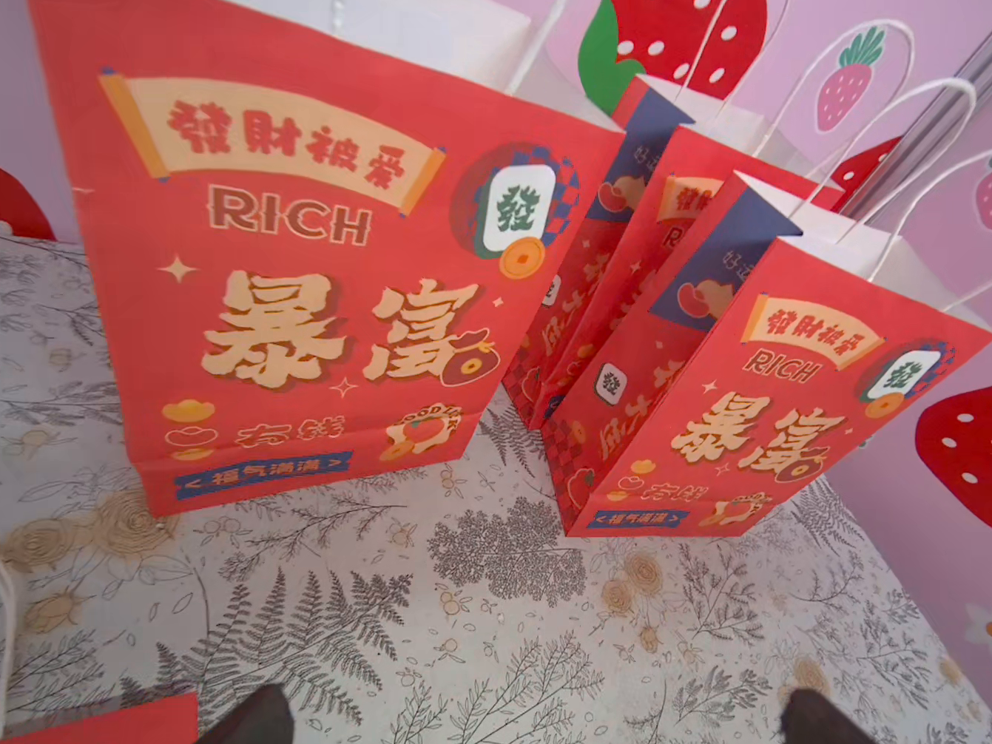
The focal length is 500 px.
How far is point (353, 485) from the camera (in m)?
0.36
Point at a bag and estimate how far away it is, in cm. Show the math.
Location: (329, 208)
Endpoints: (86, 241), (621, 138)
Apparent span = sqrt((621 - 86)^2 + (241 - 138)^2) = 545 px
Physical span: about 21.2 cm
Depth = focal length * physical span / apparent span = 500 * 21.2 / 545 = 19.4 cm
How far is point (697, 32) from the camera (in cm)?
44.4
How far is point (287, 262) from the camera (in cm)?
20.9
